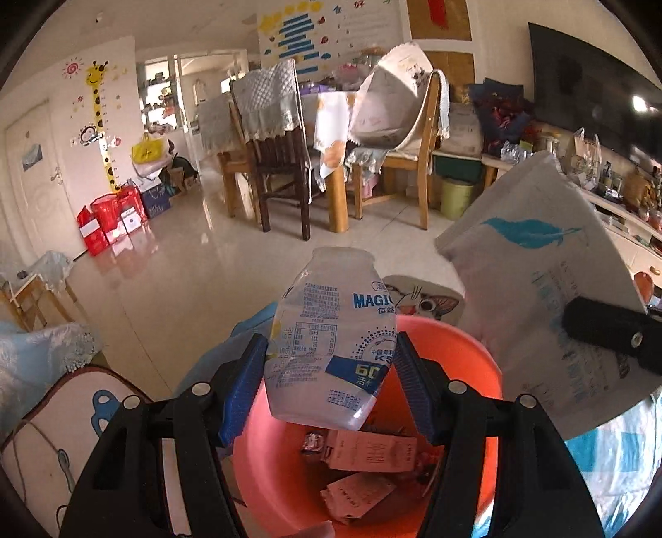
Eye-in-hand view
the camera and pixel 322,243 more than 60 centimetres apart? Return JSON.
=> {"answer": true}
